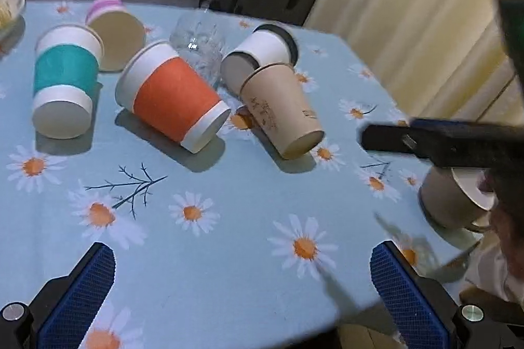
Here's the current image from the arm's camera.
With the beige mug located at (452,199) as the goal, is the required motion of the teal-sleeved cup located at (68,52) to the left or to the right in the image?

Right

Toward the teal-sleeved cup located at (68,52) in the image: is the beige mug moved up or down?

Up

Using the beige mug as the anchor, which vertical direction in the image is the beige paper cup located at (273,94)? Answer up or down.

Up

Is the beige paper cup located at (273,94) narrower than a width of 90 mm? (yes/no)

Yes

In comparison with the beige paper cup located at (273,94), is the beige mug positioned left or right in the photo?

Right

